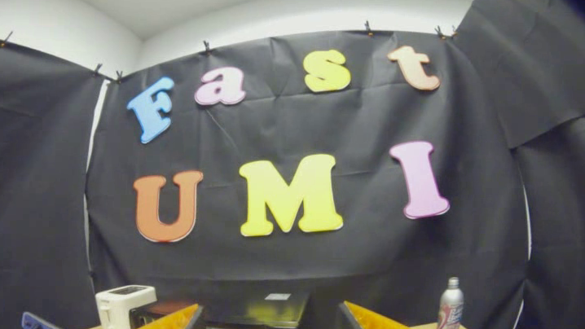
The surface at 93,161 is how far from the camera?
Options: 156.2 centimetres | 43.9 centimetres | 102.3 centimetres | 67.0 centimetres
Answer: 102.3 centimetres
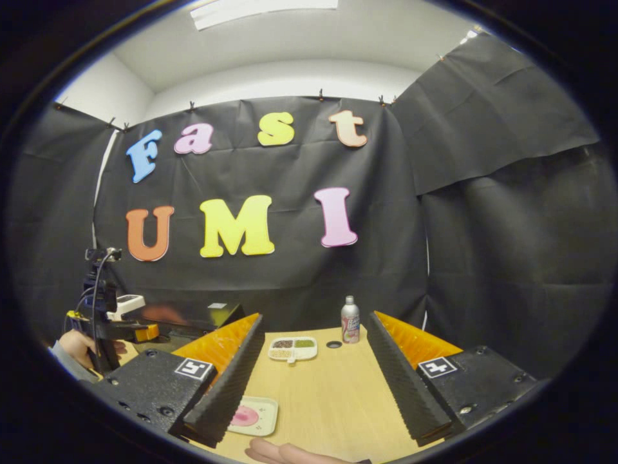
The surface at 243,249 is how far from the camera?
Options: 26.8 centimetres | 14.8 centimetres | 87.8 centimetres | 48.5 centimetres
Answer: 87.8 centimetres
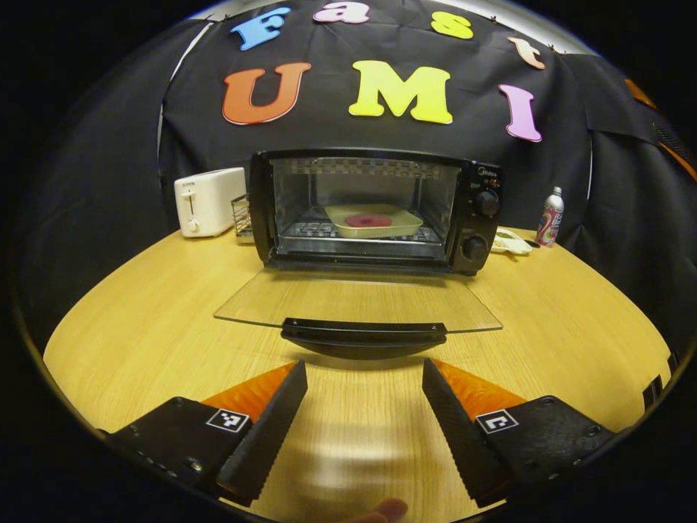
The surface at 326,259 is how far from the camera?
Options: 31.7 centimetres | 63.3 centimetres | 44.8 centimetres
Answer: 31.7 centimetres
